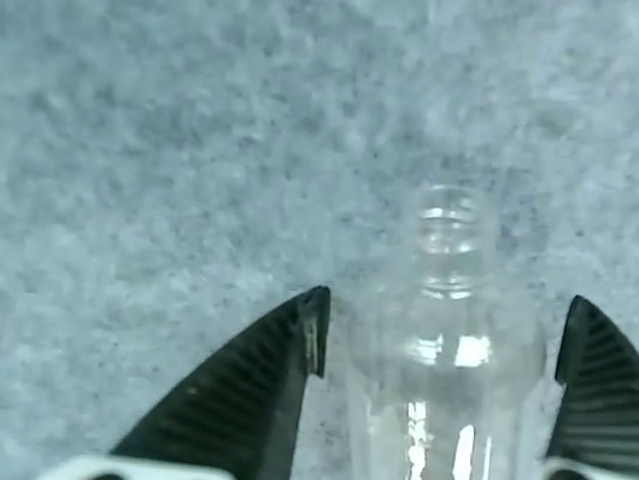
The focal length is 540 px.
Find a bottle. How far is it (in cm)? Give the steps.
Location: (445, 366)
Endpoints: (347, 339), (544, 339)
Size in pixels = 544 - 347 = 197 px
Actual size: about 4.7 cm
Depth = focal length * actual size / size in pixels = 540 * 4.7 / 197 = 12.9 cm
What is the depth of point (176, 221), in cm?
12.6
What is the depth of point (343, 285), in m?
0.131
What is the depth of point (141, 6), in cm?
10.6
